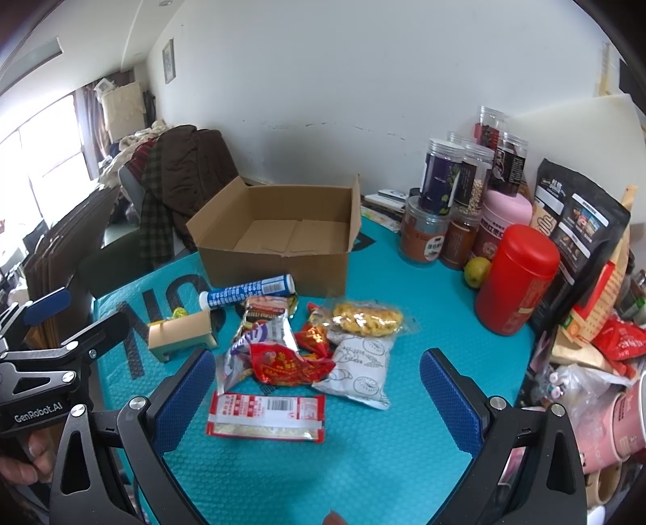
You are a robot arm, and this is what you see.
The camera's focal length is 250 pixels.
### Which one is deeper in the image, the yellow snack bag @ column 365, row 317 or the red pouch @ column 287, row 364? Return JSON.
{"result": "yellow snack bag"}

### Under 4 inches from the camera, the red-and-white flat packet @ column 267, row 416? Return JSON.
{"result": false}

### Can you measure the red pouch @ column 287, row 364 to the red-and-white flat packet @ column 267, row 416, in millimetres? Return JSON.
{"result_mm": 70}

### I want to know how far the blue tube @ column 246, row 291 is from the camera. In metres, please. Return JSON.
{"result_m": 0.336}

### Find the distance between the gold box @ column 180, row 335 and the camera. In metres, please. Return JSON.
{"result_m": 0.284}

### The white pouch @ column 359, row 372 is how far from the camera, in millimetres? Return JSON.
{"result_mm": 246}

